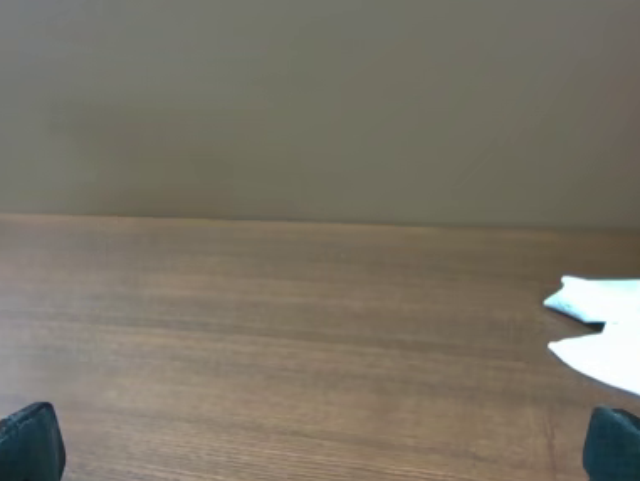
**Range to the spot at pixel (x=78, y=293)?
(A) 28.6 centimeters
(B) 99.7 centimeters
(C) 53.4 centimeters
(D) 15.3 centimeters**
C

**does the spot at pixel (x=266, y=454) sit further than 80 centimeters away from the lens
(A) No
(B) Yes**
A

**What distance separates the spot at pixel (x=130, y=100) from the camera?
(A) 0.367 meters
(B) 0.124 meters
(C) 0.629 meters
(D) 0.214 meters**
C

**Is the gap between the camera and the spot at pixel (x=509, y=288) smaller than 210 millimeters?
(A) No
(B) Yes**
A

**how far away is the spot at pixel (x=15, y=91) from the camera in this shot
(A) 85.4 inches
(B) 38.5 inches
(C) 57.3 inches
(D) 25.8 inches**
D

